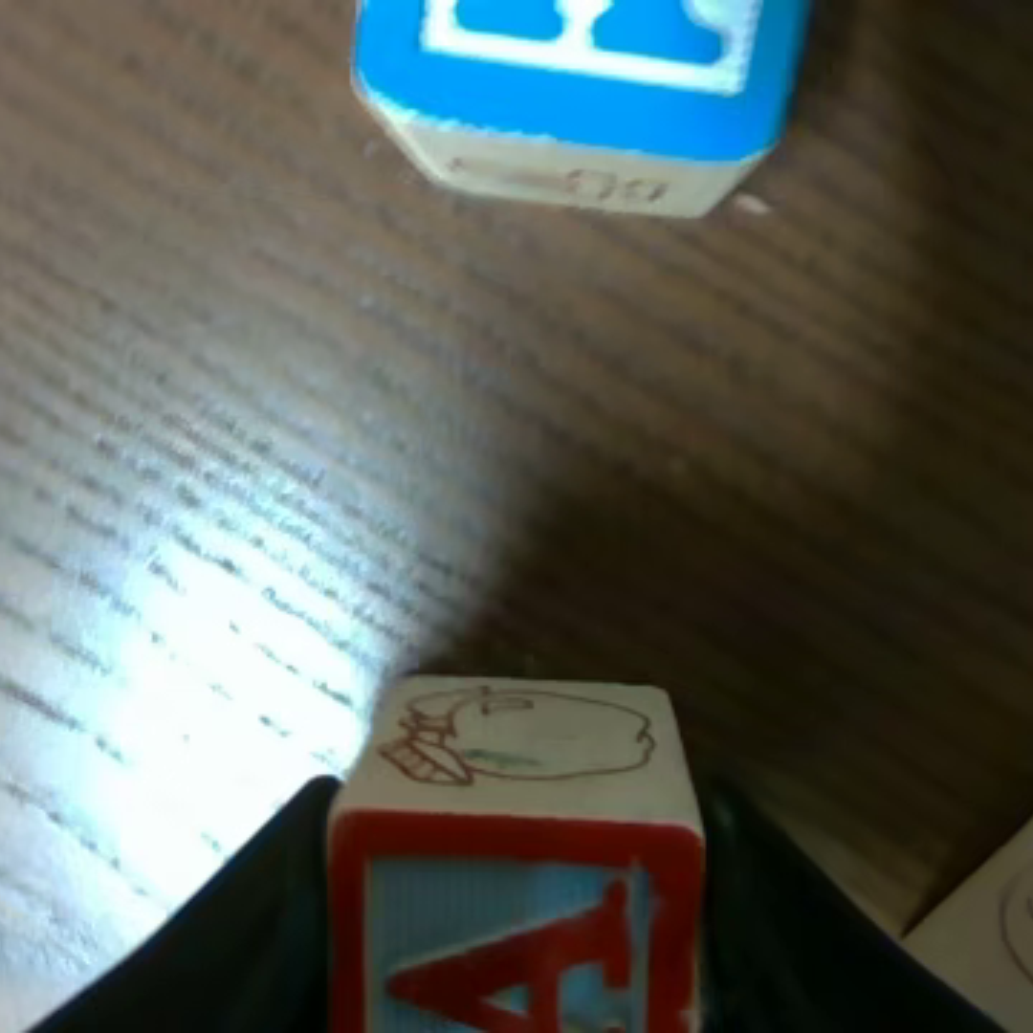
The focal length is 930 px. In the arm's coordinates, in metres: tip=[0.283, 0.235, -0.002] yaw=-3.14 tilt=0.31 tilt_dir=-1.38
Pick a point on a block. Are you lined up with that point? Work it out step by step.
Block: pixel (515, 830)
Spot straight below the gripper: (500, 854)
Error right in the image: about 0.003 m
Error up in the image: about 0.013 m
Image right, in the arm's axes = (cos(yaw), sin(yaw)) = (cos(-3.14), sin(-3.14)) = (-1.000, -0.002)
Image up, in the arm's axes = (-sin(yaw), cos(yaw)) = (0.002, -1.000)
Move = error right * image right + error up * image up = 0.003 * (-1.000, -0.002) + 0.013 * (0.002, -1.000) = (-0.003, -0.013) m
New position = tip + move = (0.283, 0.235) + (-0.003, -0.013) = (0.280, 0.222) m
Length of the move = sqrt((-0.003)^2 + (-0.013)^2) = 0.013 m
Lined up (within 0.02 m)? 0.013 < 0.02, so yes
